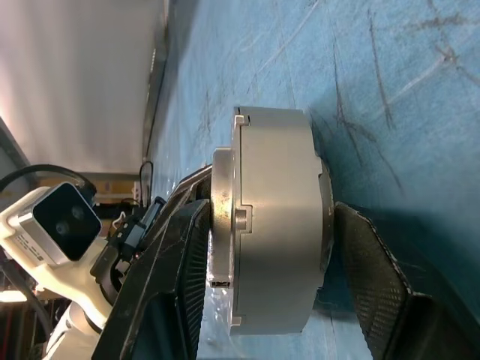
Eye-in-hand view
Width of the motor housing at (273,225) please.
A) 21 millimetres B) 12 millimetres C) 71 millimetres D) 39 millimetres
D) 39 millimetres
